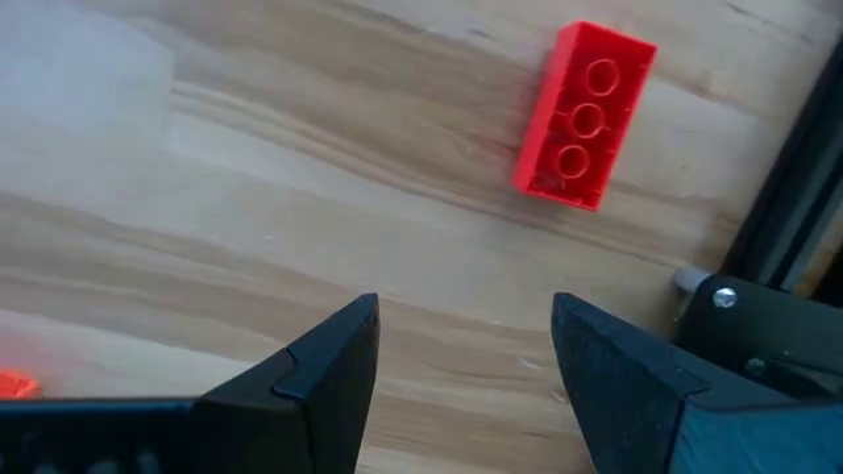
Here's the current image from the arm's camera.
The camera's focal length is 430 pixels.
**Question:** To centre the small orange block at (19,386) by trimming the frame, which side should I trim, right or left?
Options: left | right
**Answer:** right

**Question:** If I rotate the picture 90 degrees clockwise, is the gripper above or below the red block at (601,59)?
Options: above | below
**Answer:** above

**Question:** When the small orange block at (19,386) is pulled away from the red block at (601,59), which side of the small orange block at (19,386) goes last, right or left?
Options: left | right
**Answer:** right

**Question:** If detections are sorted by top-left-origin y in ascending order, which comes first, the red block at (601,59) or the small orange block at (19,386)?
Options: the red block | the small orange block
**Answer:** the red block

